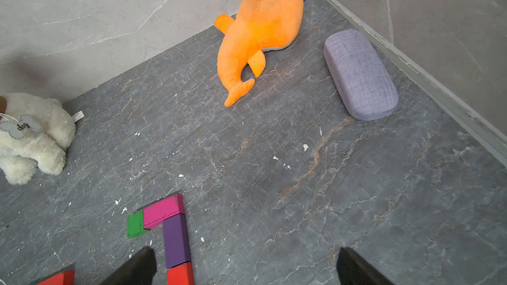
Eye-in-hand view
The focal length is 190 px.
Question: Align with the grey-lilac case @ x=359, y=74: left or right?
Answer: right

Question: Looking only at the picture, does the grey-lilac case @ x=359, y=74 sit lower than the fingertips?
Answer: no

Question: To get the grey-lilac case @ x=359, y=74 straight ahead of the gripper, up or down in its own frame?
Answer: up

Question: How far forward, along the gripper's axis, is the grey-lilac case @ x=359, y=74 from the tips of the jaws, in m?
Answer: roughly 0.217 m

